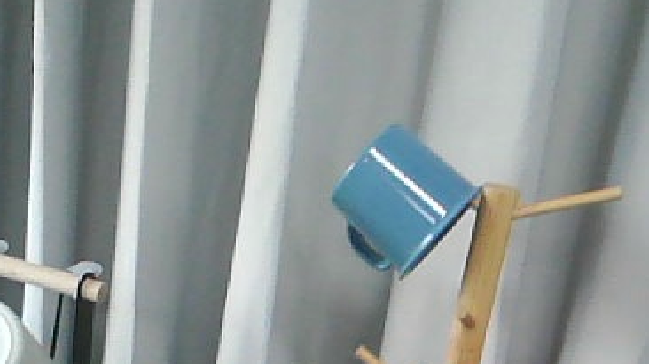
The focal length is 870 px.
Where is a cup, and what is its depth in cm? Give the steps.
Position in the image: (401, 194)
Edges: (352, 163), (439, 239)
Size in the image = sqrt((439 - 352)^2 + (239 - 163)^2) = 116 px
Physical size: about 7.0 cm
Depth = focal length * physical size / size in the image = 870 * 7.0 / 116 = 52.5 cm
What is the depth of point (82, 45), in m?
0.696
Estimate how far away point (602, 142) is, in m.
0.621
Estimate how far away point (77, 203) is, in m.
0.736
